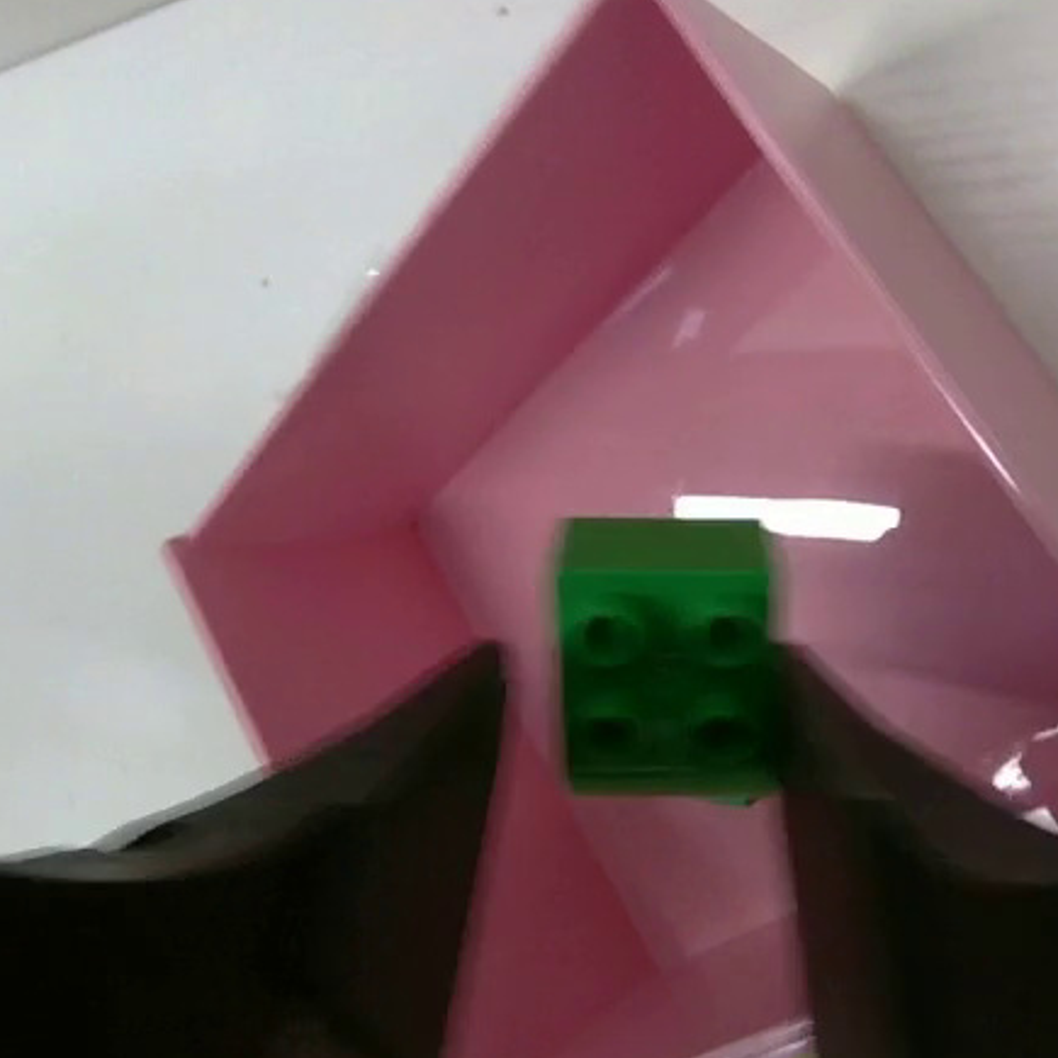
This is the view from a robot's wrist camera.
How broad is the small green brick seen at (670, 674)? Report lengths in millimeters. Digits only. 29
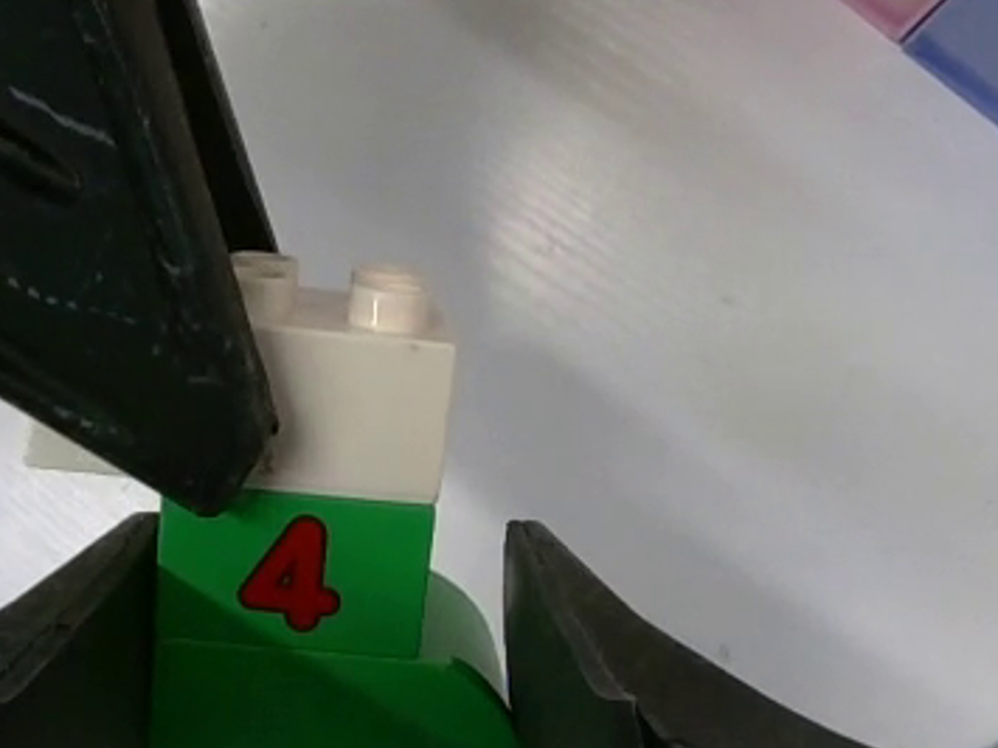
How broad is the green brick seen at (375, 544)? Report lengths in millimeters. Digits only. 18
